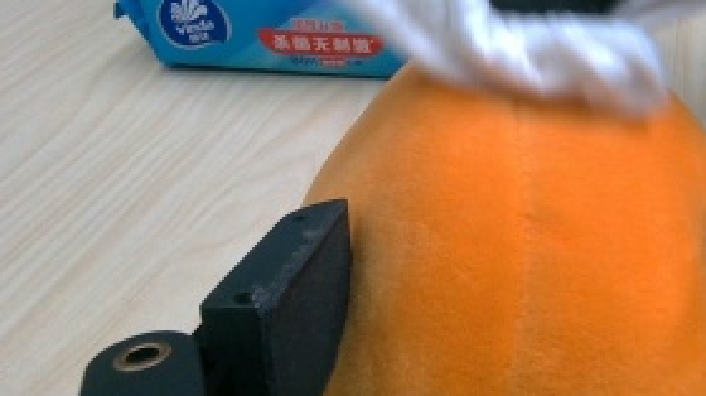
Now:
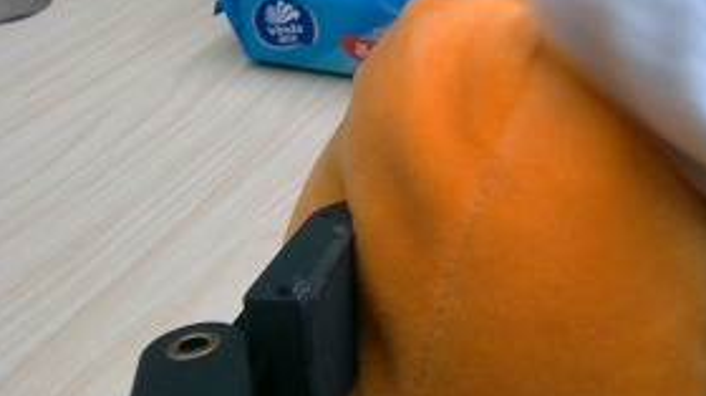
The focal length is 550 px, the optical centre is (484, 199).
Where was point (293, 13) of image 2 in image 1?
[201, 9]
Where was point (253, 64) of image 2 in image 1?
[167, 68]
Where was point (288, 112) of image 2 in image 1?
[209, 115]
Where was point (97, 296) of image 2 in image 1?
[2, 337]
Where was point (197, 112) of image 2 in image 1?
[109, 124]
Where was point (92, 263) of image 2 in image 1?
out of view
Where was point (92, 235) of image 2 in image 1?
out of view
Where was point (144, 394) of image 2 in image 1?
on the gripper
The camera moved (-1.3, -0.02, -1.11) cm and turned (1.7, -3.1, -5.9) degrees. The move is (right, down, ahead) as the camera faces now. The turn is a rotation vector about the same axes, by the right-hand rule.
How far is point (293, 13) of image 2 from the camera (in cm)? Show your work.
In image 1: (201, 9)
Lens distortion: small
Corrected for the turn = (201, 9) rotated by (-1.7, 3.1, 5.9) degrees = (259, 6)
Shift in x = 259 - 293 = -34 px
Pixels from centre = 259 - 484 = -225 px
Depth = (focal length * move right - pixels from centre * move ahead) / shift = (550 * (-1.3) - (-225) * (-1.11)) / (-34) = (-715 - 249.75) / (-34) = -964.75 / (-34) = 28.4 cm
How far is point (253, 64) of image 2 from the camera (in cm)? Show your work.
In image 1: (167, 68)
Lens distortion: small
Corrected for the turn = (167, 68) rotated by (-1.7, 3.1, 5.9) degrees = (221, 59)
Shift in x = 221 - 253 = -32 px
Pixels from centre = 221 - 484 = -263 px
Depth = (focal length * move right - pixels from centre * move ahead) / shift = (550 * (-1.3) - (-263) * (-1.11)) / (-32) = (-715 - 291.93) / (-32) = -1006.93 / (-32) = 31.5 cm
